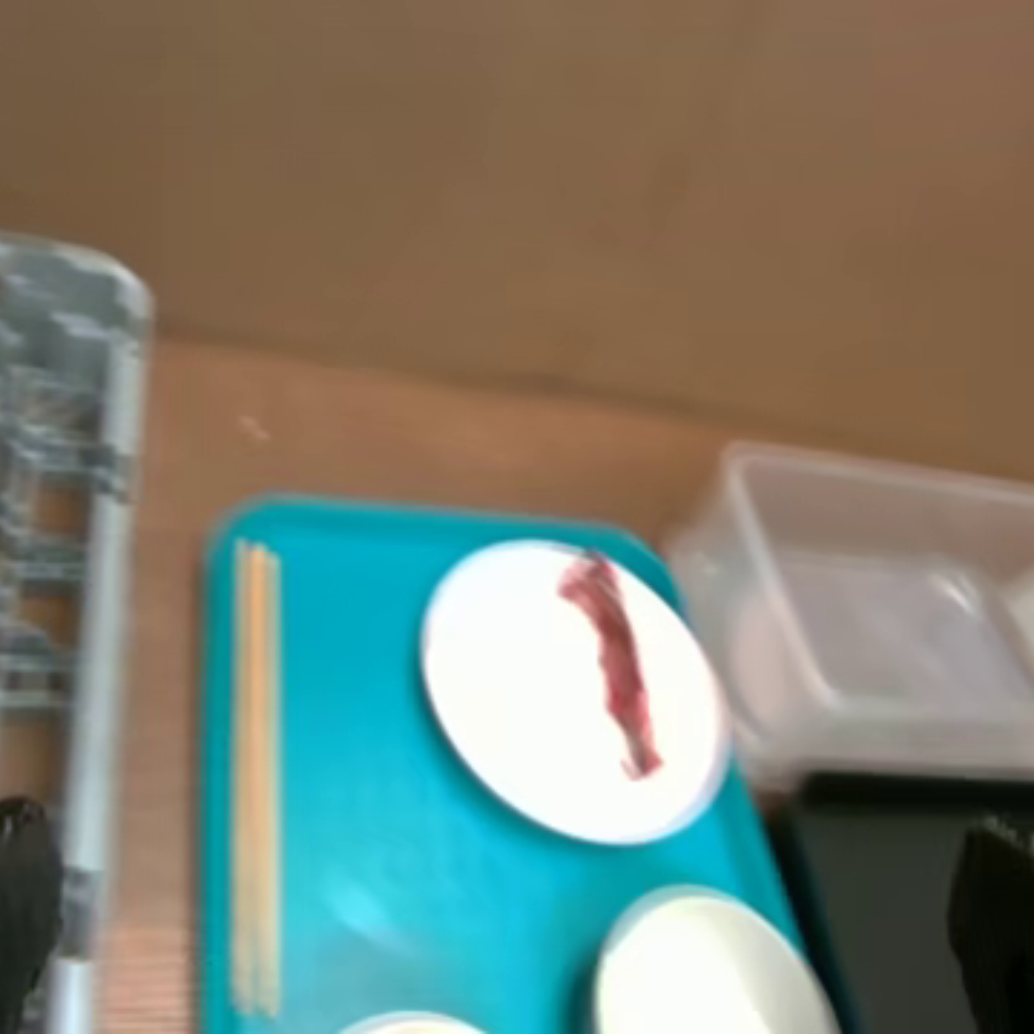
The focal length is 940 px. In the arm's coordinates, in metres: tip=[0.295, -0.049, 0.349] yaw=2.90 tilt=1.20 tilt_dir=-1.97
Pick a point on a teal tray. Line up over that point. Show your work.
Teal tray: pixel (452, 906)
Going straight down, the gripper lands: below the image
Error right in the image: about 0.117 m
Error up in the image: about 0.116 m
Image right, in the arm's axes = (cos(yaw), sin(yaw)) = (cos(2.90), sin(2.90)) = (-0.971, 0.239)
Image up, in the arm's axes = (-sin(yaw), cos(yaw)) = (-0.239, -0.971)
Move = error right * image right + error up * image up = 0.117 * (-0.971, 0.239) + 0.116 * (-0.239, -0.971) = (-0.141, -0.085) m
Goal = tip + move = (0.295, -0.049) + (-0.141, -0.085) = (0.154, -0.134) m
Length of the move = sqrt((-0.141)^2 + (-0.085)^2) = 0.165 m
Lined up before moving (within 0.02 m)? 0.165 >= 0.02, so no
